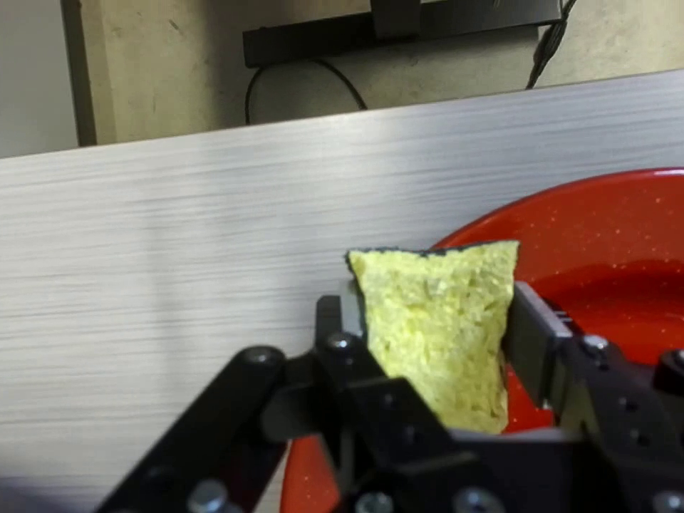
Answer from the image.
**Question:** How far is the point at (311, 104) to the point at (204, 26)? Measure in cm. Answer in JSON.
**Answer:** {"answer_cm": 28.5}

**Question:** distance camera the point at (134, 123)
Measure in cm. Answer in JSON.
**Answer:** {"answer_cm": 114.7}

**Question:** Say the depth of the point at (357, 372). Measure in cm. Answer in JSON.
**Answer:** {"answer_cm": 11.4}

